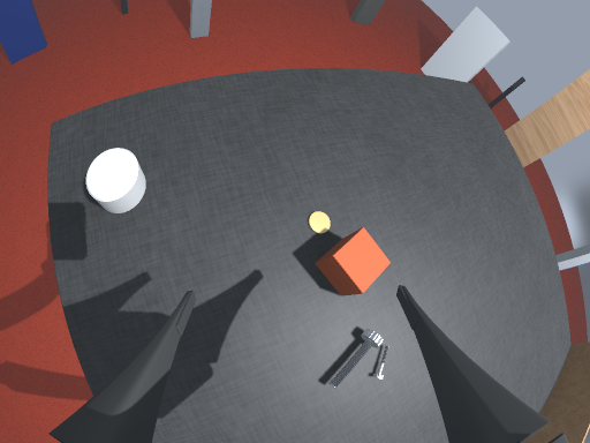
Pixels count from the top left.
Input: Based on this photo, what's the distance between the cylinder at <115, 180> and the bolt at <370, 340>? In inches, please.
Output: I'd say 9.3 in.
Input: Based on this photo, what's the distance between the cube at <353, 263> and the coin at <319, 222>? In inches, please.
Output: I'd say 2.2 in.
Input: Based on this photo, what's the distance between the point at <378, 308> and the point at <325, 119>? In inches, please.
Output: I'd say 7.9 in.
Input: Based on this photo, what's the distance between the point at <316, 128> and the point at <52, 314>? In inches, please.
Output: I'd say 50.6 in.
